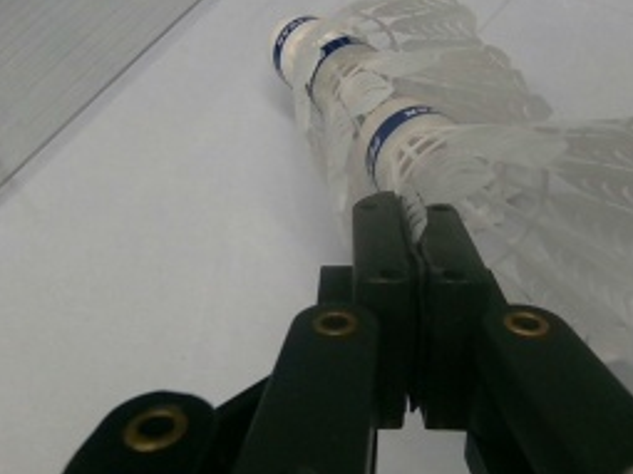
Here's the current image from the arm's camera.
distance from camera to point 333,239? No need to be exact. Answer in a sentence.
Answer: Seen from the camera, point 333,239 lies at a depth of 0.17 meters.
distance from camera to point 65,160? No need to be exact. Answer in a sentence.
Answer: Seen from the camera, point 65,160 lies at a depth of 0.23 meters.
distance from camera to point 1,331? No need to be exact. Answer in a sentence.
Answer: Seen from the camera, point 1,331 lies at a depth of 0.20 meters.
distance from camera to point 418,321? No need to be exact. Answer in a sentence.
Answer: Seen from the camera, point 418,321 lies at a depth of 0.08 meters.
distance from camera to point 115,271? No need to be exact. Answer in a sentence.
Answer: Seen from the camera, point 115,271 lies at a depth of 0.20 meters.
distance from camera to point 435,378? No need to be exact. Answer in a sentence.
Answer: Seen from the camera, point 435,378 lies at a depth of 0.08 meters.
